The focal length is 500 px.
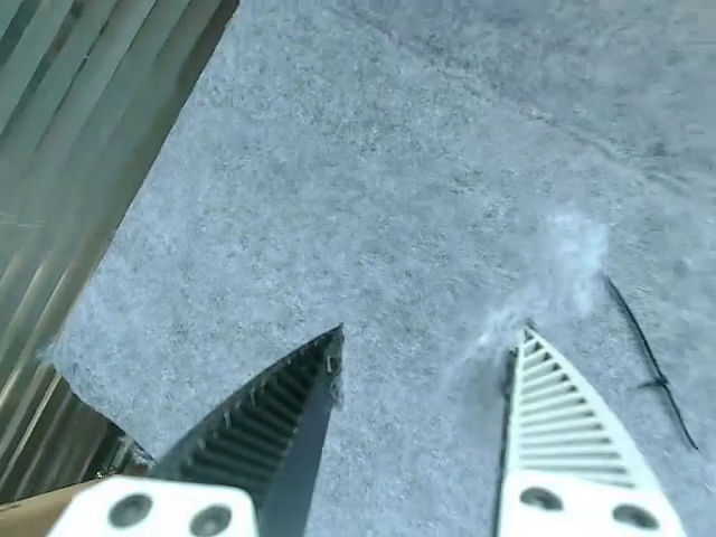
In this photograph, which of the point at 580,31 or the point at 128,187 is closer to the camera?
the point at 580,31

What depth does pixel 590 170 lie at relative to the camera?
0.861 ft

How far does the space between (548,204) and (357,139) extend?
0.384 ft

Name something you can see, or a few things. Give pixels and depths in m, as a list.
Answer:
- slatted panel (67, 168): 0.377 m

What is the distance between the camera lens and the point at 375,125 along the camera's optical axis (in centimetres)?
30.3

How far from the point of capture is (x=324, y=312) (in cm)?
30.9

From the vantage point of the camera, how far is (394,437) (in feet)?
0.954

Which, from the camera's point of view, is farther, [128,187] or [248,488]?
[128,187]

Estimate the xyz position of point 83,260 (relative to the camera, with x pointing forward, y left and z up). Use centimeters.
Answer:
(37.8, 20.4, 0.6)

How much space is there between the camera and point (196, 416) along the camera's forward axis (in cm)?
33.7

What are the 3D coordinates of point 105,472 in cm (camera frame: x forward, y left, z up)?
(36.3, 18.1, -14.7)

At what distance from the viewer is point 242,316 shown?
0.328 meters

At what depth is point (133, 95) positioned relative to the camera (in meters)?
0.365

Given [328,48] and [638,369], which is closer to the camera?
[638,369]

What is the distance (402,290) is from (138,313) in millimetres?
192

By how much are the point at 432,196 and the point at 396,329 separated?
0.261 ft

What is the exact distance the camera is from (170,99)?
358mm

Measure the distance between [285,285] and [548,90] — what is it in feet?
0.617
